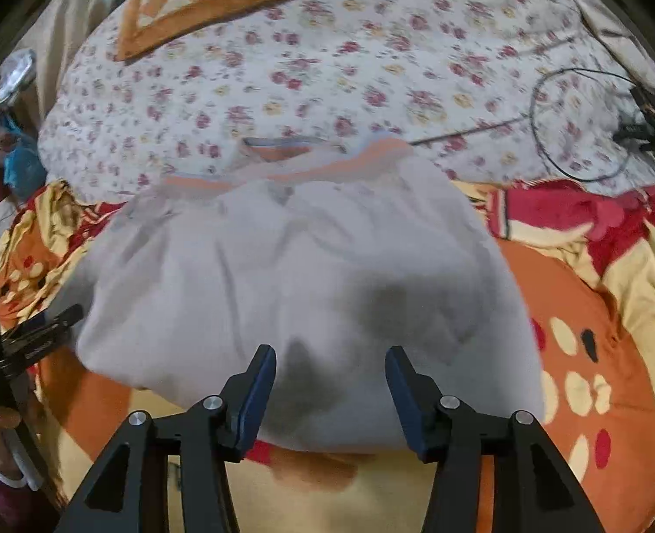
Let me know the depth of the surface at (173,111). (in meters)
0.34 meters
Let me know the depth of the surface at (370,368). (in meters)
0.12 meters
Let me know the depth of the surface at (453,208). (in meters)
0.19 meters
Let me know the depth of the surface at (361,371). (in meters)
0.12 meters
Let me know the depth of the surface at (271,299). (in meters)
0.15 meters
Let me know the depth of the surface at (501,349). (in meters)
0.11 meters
